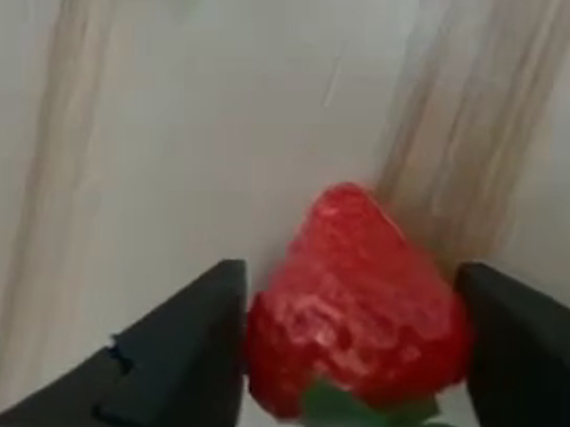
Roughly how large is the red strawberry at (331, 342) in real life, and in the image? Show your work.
Physical size ≈ 3.0 cm
Opposite edges: (263, 407), (425, 255)
Apparent size = sqrt((425 - 263)^2 + (407 - 255)^2) = 222 px
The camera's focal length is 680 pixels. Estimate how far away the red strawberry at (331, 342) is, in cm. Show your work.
Distance = focal length * physical size / apparent size = 680 * 3.0 / 222 = 9.2 cm
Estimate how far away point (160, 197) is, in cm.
11.3
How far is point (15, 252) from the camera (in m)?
0.115
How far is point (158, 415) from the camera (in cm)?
6.1
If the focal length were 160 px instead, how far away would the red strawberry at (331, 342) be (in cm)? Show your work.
Distance = focal length * physical size / apparent size = 160 * 3.0 / 222 = 2.2 cm
